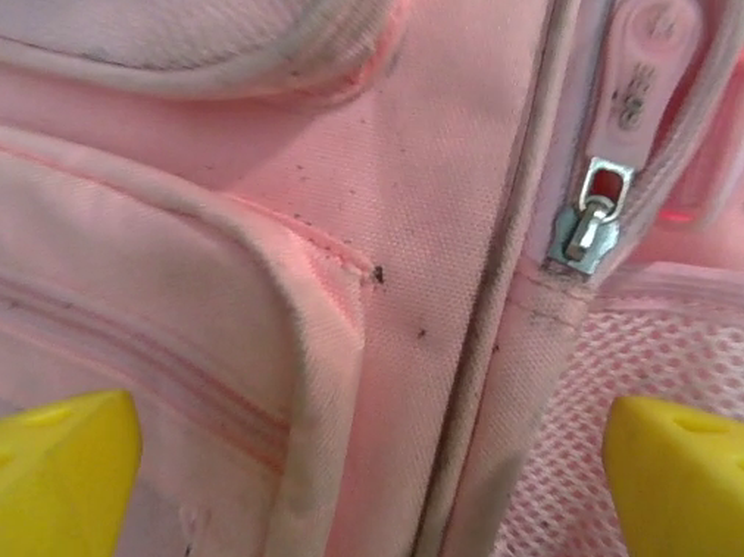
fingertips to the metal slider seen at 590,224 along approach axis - 0.6 inches
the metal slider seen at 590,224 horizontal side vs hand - Right
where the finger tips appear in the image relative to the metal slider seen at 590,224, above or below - Below
